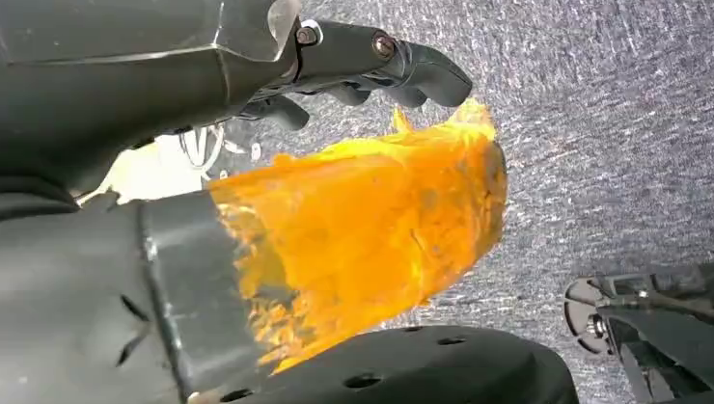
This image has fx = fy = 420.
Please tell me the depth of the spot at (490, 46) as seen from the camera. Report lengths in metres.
I'd estimate 0.541m.
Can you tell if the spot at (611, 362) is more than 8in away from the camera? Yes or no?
Yes.
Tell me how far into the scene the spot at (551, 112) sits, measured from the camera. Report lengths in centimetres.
49.1cm.
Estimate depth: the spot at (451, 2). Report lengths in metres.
It's roughly 0.580m from the lens.
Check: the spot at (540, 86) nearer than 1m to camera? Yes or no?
Yes.
